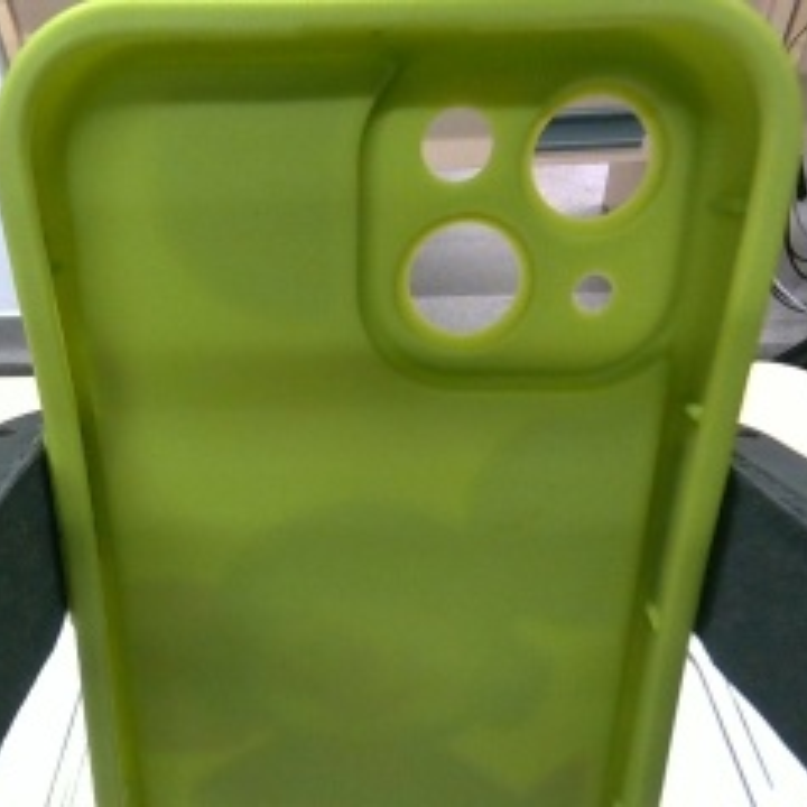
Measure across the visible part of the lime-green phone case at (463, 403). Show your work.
Actual span ≈ 7.1 cm
Opposite edges: (42, 403), (738, 403)
Span in the image = 738 - 42 = 696 px
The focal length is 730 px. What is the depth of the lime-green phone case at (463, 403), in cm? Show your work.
Distance from the camera = focal length × actual span / span in the image = 730 × 7.1 / 696 = 7.4 cm
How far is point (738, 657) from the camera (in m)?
0.079
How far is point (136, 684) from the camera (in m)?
0.090
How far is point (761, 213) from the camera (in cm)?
6.4
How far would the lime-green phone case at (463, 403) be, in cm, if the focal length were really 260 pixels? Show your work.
Distance from the camera = focal length × actual span / span in the image = 260 × 7.1 / 696 = 2.7 cm
